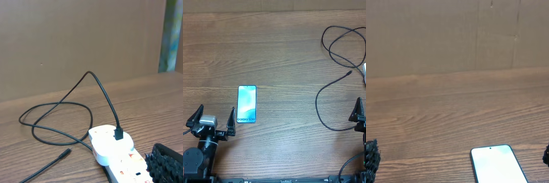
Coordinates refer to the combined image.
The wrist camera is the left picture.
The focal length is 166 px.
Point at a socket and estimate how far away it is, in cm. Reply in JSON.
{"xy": [126, 172], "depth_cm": 25.6}
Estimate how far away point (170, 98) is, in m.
0.48
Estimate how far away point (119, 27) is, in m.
0.58
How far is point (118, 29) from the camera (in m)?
0.58
